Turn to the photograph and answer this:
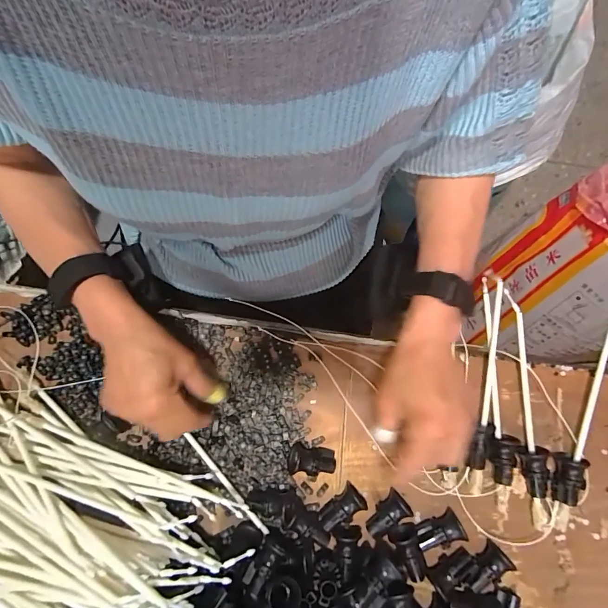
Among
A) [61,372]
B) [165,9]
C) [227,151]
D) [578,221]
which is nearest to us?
[165,9]

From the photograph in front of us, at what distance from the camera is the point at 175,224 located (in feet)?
0.934

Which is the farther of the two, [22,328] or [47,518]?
[22,328]

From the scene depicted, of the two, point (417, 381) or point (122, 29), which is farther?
point (417, 381)

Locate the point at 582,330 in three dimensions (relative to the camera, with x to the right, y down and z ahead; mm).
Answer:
(512, 49, 684)

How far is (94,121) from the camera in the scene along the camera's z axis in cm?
20.7

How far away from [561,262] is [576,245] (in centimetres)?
3.7

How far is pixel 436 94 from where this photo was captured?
243 mm

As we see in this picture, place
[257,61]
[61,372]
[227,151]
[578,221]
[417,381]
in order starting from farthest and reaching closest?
[578,221], [61,372], [417,381], [227,151], [257,61]

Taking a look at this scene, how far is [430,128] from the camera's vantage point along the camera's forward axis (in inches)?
11.08

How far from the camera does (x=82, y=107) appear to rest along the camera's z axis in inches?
7.90

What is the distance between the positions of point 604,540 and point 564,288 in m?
0.434

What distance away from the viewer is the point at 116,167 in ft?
0.758

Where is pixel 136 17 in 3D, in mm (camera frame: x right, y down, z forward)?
(-72, -124, 161)

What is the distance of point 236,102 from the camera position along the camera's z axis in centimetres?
19.8

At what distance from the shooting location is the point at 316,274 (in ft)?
1.414

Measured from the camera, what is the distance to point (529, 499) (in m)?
0.388

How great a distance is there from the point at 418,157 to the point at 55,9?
0.887 ft

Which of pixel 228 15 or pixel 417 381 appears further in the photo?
pixel 417 381

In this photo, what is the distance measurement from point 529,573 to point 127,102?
0.533 meters

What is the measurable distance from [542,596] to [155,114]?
542 millimetres

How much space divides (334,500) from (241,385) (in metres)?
0.152

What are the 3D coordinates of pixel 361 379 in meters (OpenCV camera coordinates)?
(0.064, 0.083, 0.409)
